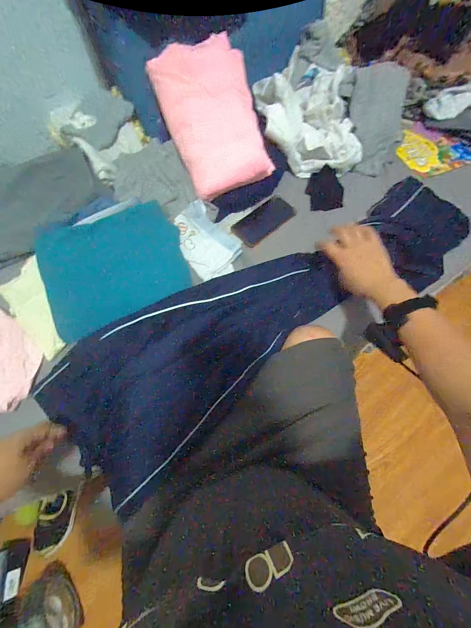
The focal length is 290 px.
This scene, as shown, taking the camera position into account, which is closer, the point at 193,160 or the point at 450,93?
the point at 193,160

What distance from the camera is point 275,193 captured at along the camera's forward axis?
0.710 m

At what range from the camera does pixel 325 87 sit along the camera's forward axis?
76.0cm

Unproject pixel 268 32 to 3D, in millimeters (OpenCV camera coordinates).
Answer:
(84, -717, 739)

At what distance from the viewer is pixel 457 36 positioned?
0.810m

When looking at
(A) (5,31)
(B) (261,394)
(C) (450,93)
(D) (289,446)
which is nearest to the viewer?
(D) (289,446)

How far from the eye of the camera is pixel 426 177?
2.551 ft

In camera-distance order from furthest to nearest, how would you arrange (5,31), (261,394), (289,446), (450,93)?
1. (450,93)
2. (5,31)
3. (261,394)
4. (289,446)

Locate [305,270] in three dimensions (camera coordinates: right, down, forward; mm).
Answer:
(149, -93, 615)

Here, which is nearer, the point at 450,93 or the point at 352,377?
the point at 352,377

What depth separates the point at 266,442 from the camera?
0.444 metres

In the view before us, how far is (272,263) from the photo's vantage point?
2.103 feet

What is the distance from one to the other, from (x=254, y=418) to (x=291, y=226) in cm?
44.4

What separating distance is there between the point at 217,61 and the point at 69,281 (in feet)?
1.768

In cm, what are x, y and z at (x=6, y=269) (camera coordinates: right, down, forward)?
(-48.9, -9.5, 61.9)

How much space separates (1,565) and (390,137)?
105.4cm

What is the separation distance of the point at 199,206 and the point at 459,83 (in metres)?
0.816

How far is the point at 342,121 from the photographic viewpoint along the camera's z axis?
2.292 ft

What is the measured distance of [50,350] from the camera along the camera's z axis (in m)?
0.541

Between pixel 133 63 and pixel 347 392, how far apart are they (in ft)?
2.991

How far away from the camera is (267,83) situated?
72.8cm

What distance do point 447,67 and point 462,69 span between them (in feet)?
0.121
